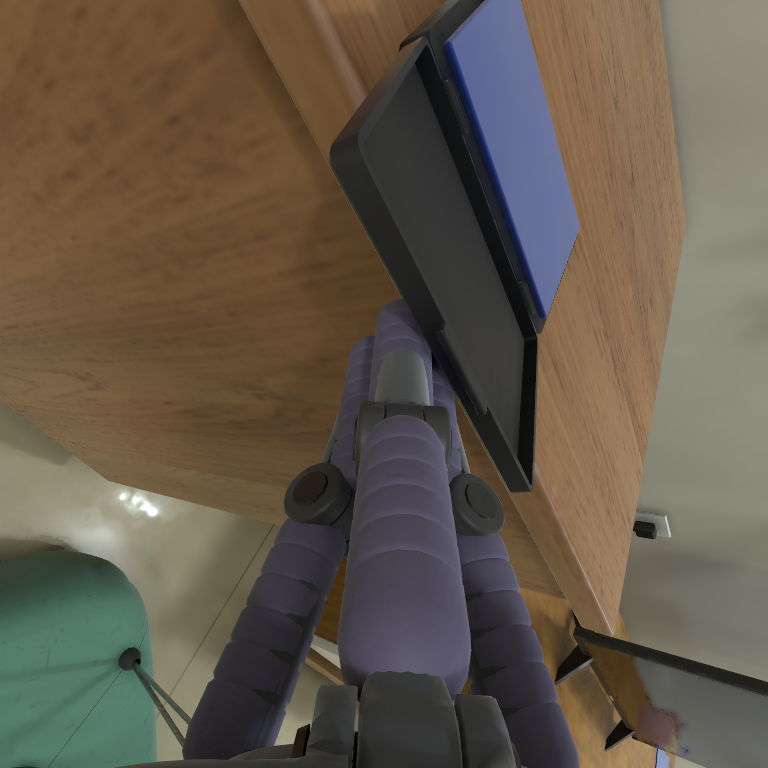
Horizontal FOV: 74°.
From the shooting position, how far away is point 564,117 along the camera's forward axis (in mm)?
253

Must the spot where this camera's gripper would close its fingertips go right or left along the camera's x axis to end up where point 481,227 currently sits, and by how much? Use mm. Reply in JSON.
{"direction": "right", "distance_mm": 28}

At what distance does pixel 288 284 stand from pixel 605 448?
0.716 feet

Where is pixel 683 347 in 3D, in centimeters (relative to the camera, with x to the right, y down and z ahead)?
(43.3, -5.3, 73.2)

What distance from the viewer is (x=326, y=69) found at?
0.420 feet

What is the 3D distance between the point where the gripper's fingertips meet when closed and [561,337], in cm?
14.6

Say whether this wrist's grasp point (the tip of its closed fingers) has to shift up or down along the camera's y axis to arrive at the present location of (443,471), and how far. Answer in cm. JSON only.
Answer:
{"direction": "down", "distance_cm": 1.7}

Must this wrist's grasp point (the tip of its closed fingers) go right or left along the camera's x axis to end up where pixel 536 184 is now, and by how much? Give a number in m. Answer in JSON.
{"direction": "right", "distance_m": 0.052}

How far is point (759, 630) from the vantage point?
48.93 inches

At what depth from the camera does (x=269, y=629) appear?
0.279 feet

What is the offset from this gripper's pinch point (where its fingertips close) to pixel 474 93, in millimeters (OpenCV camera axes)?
(22, -81, 18)

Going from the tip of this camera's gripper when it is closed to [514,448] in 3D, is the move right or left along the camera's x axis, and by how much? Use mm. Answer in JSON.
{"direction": "right", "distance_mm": 37}

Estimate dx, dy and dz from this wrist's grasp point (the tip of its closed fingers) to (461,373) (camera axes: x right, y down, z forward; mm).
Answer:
(13, 2, -15)

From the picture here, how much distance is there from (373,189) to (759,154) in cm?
61.2

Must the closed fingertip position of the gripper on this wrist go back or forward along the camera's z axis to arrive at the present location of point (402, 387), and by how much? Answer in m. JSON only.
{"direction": "back", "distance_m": 0.034}

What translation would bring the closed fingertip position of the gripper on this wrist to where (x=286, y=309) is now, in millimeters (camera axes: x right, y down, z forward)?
(-49, -30, 104)

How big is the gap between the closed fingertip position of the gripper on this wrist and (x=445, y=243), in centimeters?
3.5

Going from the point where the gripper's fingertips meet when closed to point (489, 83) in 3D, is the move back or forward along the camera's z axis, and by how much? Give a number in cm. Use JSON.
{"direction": "forward", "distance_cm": 2.5}

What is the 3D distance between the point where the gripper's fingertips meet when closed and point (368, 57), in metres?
0.08

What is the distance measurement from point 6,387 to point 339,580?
0.73m
